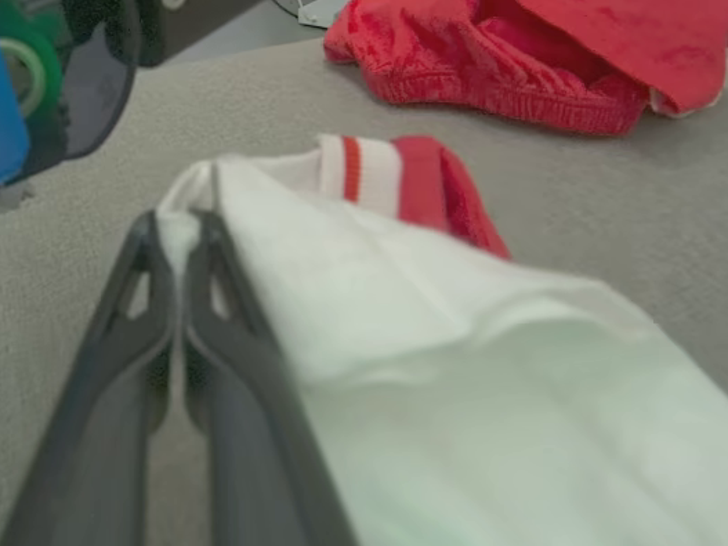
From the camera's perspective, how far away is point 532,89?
34.3 cm

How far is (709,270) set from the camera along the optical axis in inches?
11.39

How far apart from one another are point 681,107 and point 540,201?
78 mm

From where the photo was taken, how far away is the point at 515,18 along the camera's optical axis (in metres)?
0.35

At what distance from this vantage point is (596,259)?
0.29 m

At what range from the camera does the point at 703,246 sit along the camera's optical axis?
11.83 inches

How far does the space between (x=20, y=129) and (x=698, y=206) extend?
12.01 inches

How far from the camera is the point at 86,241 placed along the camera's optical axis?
27.6 centimetres

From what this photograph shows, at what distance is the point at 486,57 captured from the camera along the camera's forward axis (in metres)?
0.34

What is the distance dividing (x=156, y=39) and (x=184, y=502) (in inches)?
5.52

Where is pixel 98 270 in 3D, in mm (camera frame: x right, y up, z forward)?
(-106, 0, 263)

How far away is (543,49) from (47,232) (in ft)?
0.83

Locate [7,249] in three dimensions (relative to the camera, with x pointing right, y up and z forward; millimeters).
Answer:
(-153, 8, 272)

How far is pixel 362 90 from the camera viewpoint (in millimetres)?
392

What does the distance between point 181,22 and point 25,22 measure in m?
0.02

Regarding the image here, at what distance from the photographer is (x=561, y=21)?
13.32 inches

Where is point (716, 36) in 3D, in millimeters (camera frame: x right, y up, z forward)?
(156, 108, 341)
